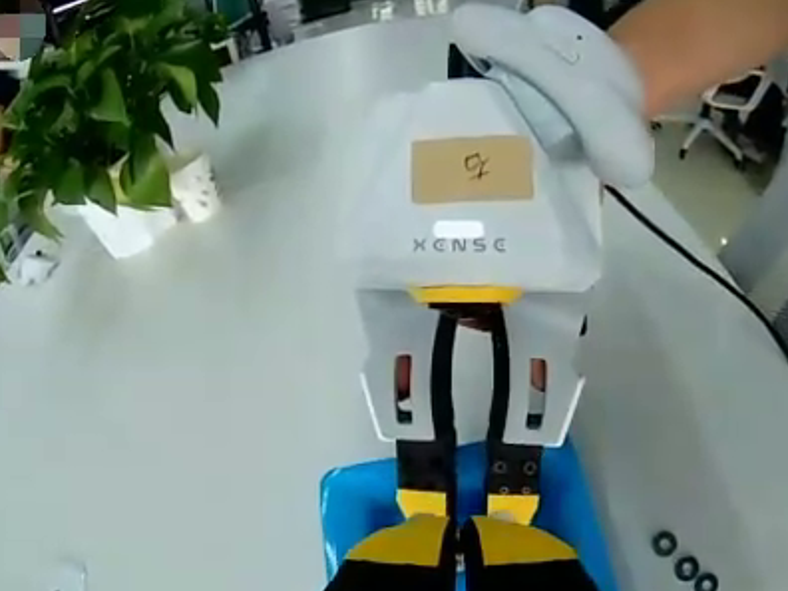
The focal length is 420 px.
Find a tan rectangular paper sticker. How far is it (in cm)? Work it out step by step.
Position in the image: (456, 168)
Edge pixels: (413, 172), (533, 167)
Size in pixels = √((533 − 413)² + (172 − 167)²) = 120 px
Physical size ≈ 2.5 cm
Distance from the camera = focal length × physical size ÷ size in pixels = 420 × 2.5 ÷ 120 = 8.8 cm
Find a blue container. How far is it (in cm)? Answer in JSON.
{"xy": [359, 494], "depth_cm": 20.0}
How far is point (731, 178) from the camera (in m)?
1.705
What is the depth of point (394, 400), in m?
0.159
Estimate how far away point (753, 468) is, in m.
0.211
